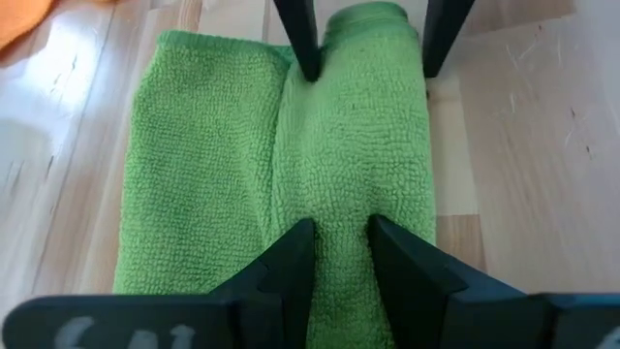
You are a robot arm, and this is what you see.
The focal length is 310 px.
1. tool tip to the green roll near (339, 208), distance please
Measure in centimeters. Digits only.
1.2
